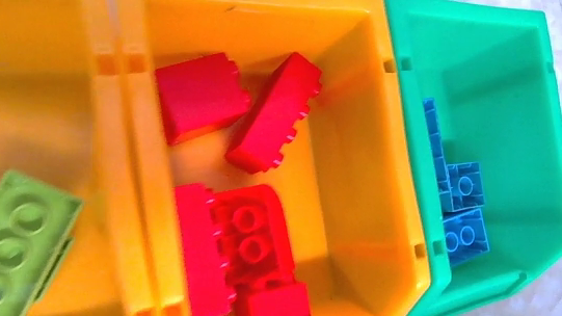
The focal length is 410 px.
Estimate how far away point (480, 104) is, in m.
0.285
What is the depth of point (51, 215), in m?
0.173
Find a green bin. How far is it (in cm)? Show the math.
Pixel: (505, 102)
Edge pixels: (483, 5), (484, 304)
Apparent size = √((484 − 483)² + (304 − 5)²) = 299 px
Real size ≈ 18.3 cm
Distance from the camera = focal length × real size ÷ apparent size = 410 × 18.3 ÷ 299 = 25.1 cm
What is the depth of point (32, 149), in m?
0.192
